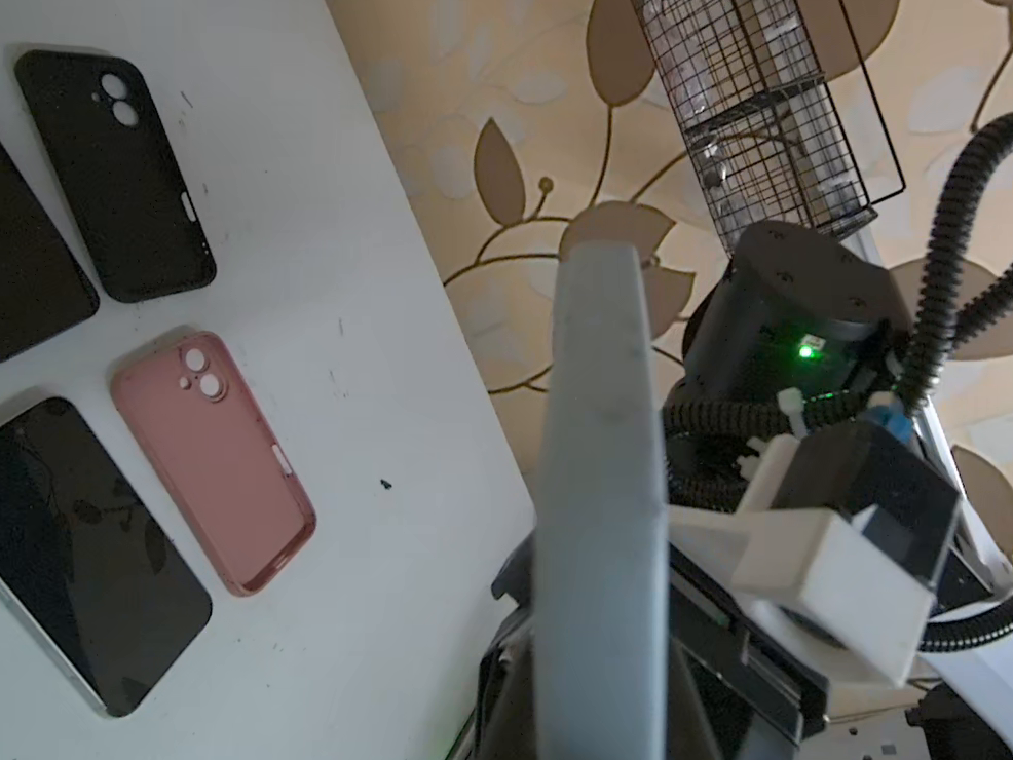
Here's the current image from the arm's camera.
Which side edge of the image, right or left, would the pink case at [207, 439] reach first if pushed sideways along the shortest route out? left
To set a sponge in the opposite half of the image from the black case at [117, 174], should the robot put it in the left or right half? right
To hide the pink case at [207, 439], which half of the photo should you cover, the left or right? left
